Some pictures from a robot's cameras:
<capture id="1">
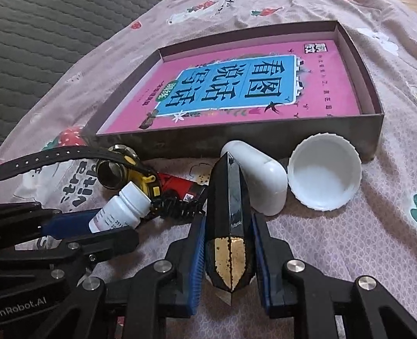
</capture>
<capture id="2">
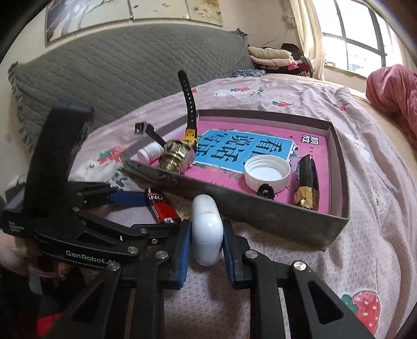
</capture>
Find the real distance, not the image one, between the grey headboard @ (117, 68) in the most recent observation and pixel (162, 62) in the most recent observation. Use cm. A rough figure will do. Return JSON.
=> {"value_cm": 28}
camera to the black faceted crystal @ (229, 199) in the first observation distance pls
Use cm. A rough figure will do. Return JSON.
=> {"value_cm": 12}
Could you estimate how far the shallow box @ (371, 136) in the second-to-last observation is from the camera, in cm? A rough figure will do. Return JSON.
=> {"value_cm": 14}
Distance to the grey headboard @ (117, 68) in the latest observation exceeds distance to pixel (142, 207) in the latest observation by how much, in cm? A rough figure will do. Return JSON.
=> {"value_cm": 36}
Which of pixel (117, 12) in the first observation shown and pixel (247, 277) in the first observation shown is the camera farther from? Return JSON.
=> {"value": "pixel (117, 12) in the first observation shown"}
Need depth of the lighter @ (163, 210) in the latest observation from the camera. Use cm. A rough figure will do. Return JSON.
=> {"value_cm": 16}
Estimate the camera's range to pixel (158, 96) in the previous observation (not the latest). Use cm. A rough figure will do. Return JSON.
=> {"value_cm": 31}
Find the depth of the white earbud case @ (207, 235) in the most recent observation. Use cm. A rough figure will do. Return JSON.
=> {"value_cm": 10}
